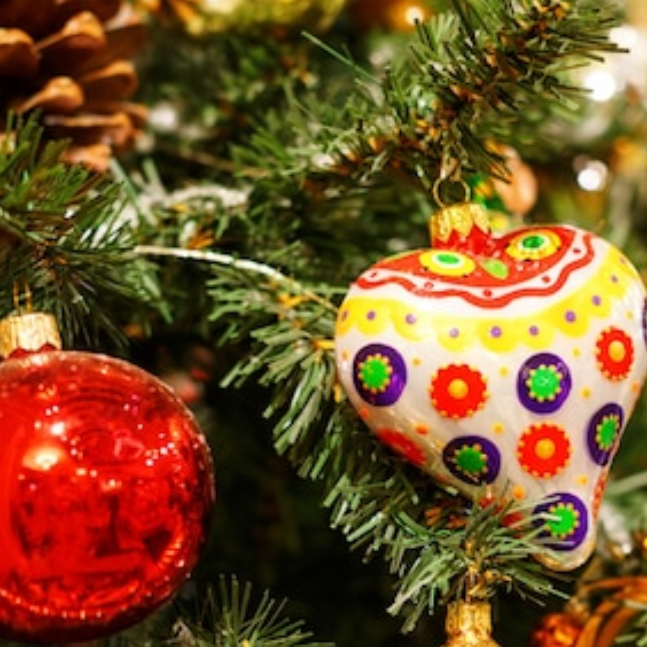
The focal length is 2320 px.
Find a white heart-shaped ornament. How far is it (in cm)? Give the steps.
Position in the image: (501, 365)
Opposite edges: (409, 255), (602, 499)
Size in the image = sqrt((602 - 409)**2 + (499 - 255)**2) = 311 px
Physical size ~ 7.6 cm
Depth = focal length * physical size / size in the image = 2320 * 7.6 / 311 = 56.7 cm
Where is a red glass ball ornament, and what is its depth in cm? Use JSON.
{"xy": [63, 496], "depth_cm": 53.9}
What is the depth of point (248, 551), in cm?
71.3
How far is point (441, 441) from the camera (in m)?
0.566
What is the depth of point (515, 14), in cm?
56.2
